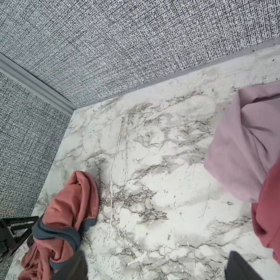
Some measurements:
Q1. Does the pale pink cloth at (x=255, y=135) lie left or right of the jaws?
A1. right

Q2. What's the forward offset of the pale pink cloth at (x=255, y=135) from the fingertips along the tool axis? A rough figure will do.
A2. 18 cm

